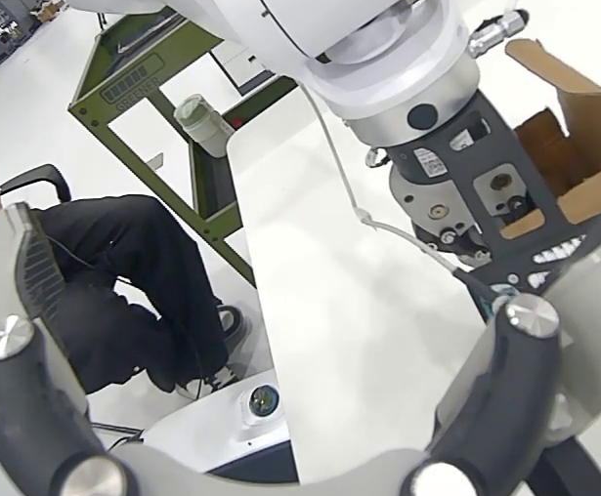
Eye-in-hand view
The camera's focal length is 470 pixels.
Looking at this photo, would you say point [400, 15] is nearer to the camera than point [213, 431]?
A) No
B) Yes
B

What's the distance from my viewpoint to point [422, 425]?
A) 181 millimetres
B) 751 millimetres
C) 368 millimetres
D) 1530 millimetres
C

How distant is point [422, 425] from point [213, 431]?
A) 926 millimetres
B) 121 millimetres
C) 470 millimetres
D) 239 millimetres
C

Are the camera and point [590, 337] separated by more than 160 millimetres?
A) No
B) Yes
A

